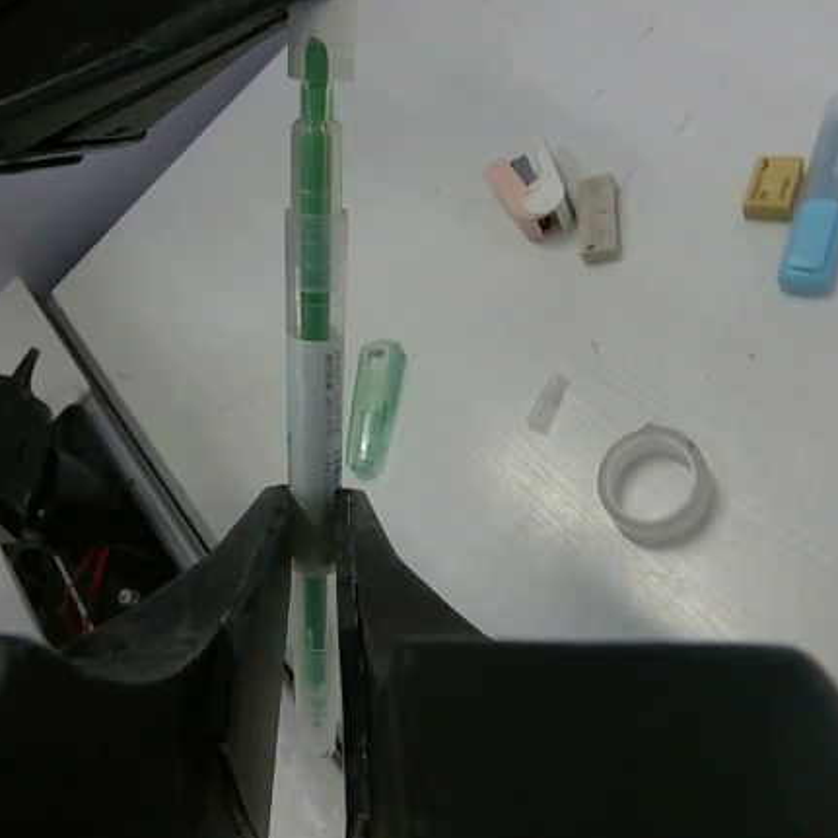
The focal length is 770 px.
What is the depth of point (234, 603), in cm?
9.0
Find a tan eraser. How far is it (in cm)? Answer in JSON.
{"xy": [767, 187], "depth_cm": 39.5}
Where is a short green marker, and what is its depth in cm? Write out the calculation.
Pixel: (372, 407)
Endpoints: (360, 479), (385, 339)
Size in the image = √((385 − 360)² + (479 − 339)²) = 142 px
Actual size ≈ 8.8 cm
Depth = focal length × actual size / size in the image = 770 × 8.8 / 142 = 47.7 cm
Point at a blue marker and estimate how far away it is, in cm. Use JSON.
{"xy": [827, 222], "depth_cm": 36.8}
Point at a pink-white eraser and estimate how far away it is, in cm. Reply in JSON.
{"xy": [529, 187], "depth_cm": 45.2}
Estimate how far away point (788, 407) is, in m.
0.36
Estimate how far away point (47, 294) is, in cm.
74.6
